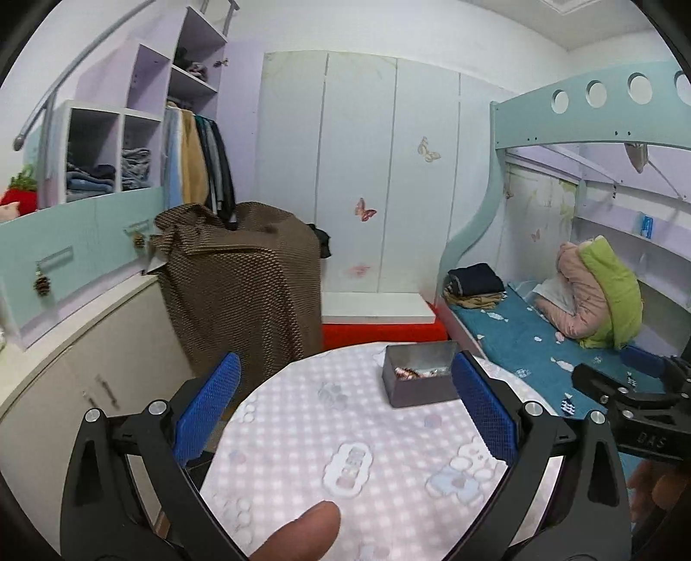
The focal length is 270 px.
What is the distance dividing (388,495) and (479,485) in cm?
12.6

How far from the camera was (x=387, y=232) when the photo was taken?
1.508m

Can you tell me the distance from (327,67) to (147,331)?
1.543 metres

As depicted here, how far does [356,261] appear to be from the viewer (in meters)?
1.564

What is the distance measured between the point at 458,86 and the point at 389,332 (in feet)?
4.942

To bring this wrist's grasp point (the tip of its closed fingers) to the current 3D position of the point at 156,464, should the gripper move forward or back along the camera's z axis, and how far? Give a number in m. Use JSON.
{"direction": "back", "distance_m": 0.090}

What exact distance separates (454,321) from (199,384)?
1.429 meters

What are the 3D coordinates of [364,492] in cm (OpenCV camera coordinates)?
(2.3, 26.9, 25.2)

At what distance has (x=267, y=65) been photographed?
3.664 ft

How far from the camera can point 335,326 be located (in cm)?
132.4

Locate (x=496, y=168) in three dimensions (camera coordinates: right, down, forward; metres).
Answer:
(0.920, -0.670, 1.338)

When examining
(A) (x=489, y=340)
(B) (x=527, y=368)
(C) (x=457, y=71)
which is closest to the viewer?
(B) (x=527, y=368)

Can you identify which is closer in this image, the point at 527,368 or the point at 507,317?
the point at 527,368

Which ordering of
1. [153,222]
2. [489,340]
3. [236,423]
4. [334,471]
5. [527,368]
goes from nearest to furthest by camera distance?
[334,471] → [236,423] → [153,222] → [527,368] → [489,340]

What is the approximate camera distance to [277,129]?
4.178 feet

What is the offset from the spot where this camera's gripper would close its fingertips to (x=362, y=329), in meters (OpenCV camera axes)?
(0.083, 0.226, 1.185)

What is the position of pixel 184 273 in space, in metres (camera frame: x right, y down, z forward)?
(-0.540, -0.013, 0.769)

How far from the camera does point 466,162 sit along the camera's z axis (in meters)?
1.358

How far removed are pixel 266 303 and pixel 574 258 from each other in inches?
60.46

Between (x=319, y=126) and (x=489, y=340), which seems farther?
(x=319, y=126)

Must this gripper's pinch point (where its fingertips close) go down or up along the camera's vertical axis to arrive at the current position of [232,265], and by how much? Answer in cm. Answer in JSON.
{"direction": "up", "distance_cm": 7.2}

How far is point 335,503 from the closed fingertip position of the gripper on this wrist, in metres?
0.261

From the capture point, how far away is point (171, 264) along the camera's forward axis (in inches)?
29.90

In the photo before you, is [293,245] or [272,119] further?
[272,119]

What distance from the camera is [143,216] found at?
2.371 feet

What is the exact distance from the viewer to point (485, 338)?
3.510ft

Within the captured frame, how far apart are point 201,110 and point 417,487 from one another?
1.746 m
